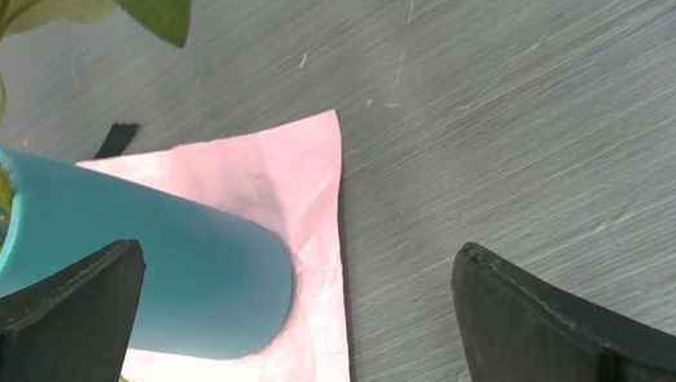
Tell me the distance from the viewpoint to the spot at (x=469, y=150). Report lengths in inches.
~14.5 inches
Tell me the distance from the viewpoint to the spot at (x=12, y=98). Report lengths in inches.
~23.1 inches
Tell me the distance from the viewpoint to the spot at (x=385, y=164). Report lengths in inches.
~15.3 inches
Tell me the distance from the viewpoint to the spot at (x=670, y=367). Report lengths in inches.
~2.7 inches
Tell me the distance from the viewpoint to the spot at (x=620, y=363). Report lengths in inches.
~2.9 inches
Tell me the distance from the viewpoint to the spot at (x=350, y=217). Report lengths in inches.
~15.3 inches
